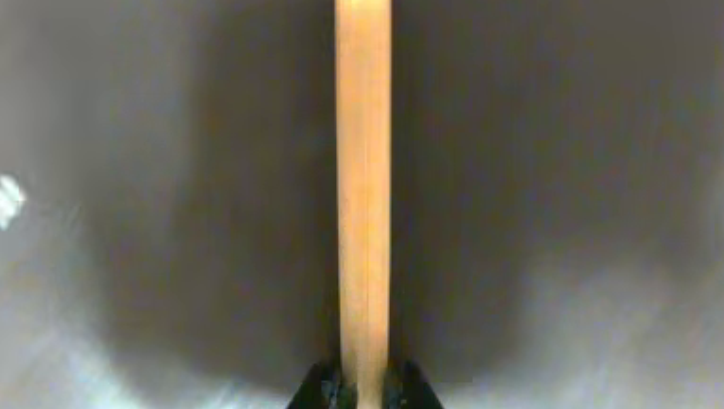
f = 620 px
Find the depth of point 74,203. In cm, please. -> approximately 9.0 centimetres
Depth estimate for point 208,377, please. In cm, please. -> approximately 9.7 centimetres
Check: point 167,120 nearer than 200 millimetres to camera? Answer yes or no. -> yes
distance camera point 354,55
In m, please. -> approximately 0.084 metres
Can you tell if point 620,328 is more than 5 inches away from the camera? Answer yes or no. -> no
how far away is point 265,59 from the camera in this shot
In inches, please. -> approximately 3.4 inches
